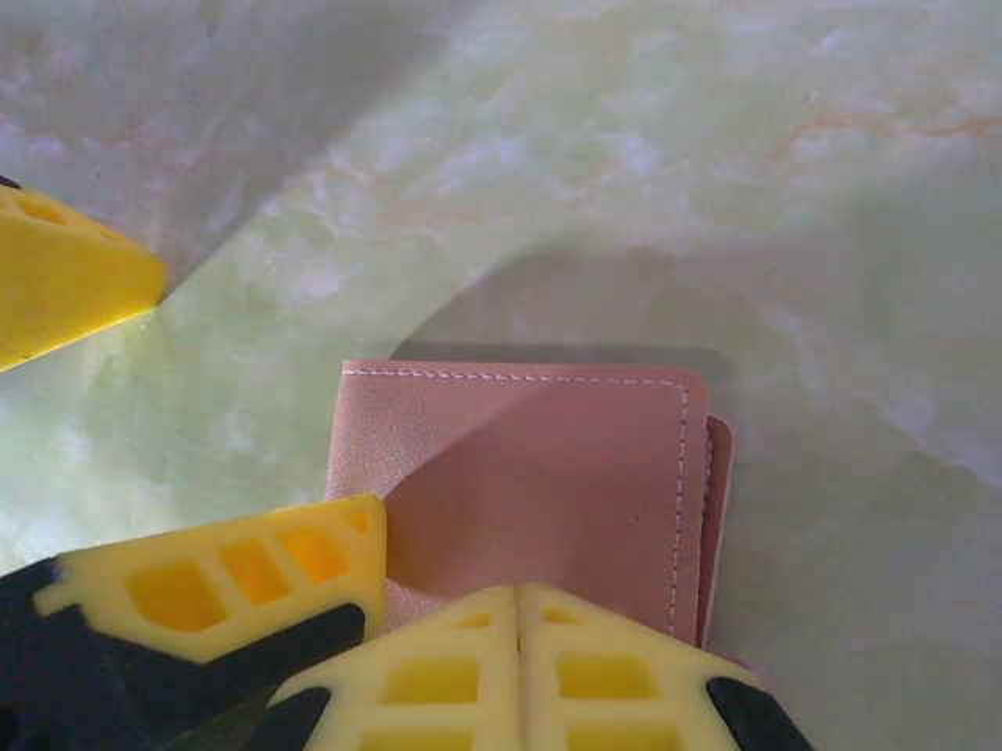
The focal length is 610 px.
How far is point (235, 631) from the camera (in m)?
0.07
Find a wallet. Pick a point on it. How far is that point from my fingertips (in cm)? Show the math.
Where the fingertips would meet: pixel (516, 615), depth ≈ 9.3 cm
Wallet: pixel (575, 477), depth ≈ 10.9 cm
Forward = object depth − fingertip depth = 10.9 − 9.3 = 1.6 cm
Right of the fingertips ≈ 1.1 cm
Down from the fingertips ≈ -1.8 cm
Distance = √(forward² + right² + down²) = √(1.6² + 1.1² + (-1.8)²) = 2.6 cm
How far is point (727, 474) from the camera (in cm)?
10.7
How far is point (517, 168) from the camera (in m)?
0.13
